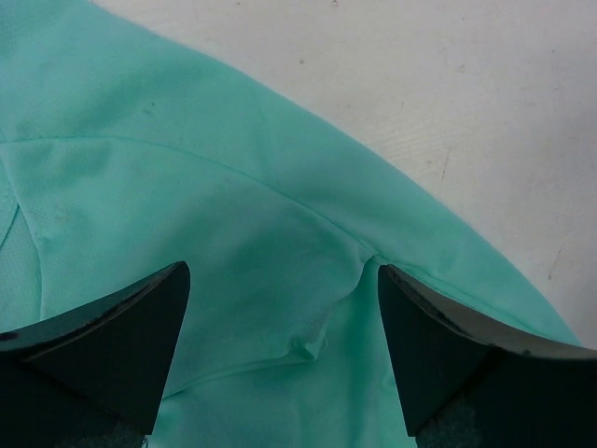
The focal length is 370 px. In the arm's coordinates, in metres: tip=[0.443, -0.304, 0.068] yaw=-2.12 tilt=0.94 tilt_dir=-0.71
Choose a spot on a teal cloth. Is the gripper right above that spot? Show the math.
Teal cloth: pixel (147, 158)
Going straight down, the gripper lands at: (269, 263)
Error right in the picture: about -0.062 m
Error up in the picture: about 0.053 m
Picture right, in the arm's axes = (cos(yaw), sin(yaw)) = (cos(-2.12), sin(-2.12)) = (-0.522, -0.853)
Picture up, in the arm's axes = (-sin(yaw), cos(yaw)) = (0.853, -0.522)
Move = error right * picture right + error up * picture up = -0.062 * (-0.522, -0.853) + 0.053 * (0.853, -0.522) = (0.078, 0.025) m
Goal = tip + move = (0.443, -0.304) + (0.078, 0.025) = (0.521, -0.279) m
Distance to move = sqrt(0.078^2 + 0.025^2) = 0.082 m
Lined up (within 0.02 m)? 0.082 >= 0.02, so no
